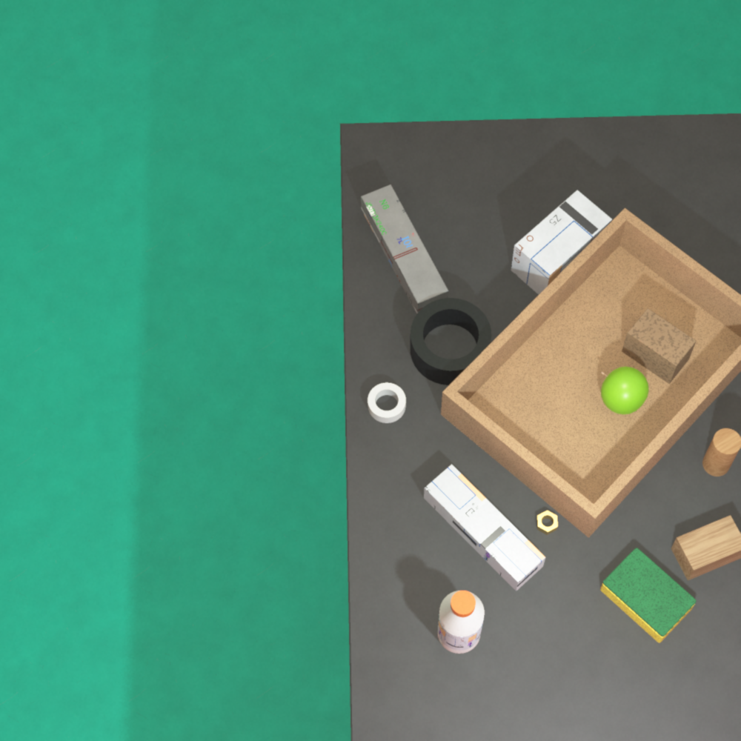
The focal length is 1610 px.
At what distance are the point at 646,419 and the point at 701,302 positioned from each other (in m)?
0.193

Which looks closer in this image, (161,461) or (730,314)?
(730,314)

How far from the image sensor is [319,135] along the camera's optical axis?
315.0 cm

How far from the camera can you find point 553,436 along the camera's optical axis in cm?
216.6

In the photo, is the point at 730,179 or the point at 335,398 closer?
the point at 730,179

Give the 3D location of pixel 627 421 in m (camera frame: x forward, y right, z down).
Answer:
(2.174, 0.349, 0.069)

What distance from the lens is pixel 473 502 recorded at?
208.9 centimetres

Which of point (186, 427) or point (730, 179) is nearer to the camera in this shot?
point (730, 179)

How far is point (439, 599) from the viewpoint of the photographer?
6.811 ft

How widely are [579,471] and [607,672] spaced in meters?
0.272

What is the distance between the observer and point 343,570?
109.31 inches

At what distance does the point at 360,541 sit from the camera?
2110 mm

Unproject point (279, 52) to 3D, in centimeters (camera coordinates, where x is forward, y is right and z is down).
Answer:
(323.3, -18.3, -63.9)

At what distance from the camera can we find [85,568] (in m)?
2.783

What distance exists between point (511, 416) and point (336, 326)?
2.780 feet

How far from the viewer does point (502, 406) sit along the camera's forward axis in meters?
2.186

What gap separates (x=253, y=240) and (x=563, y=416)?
104.6 centimetres
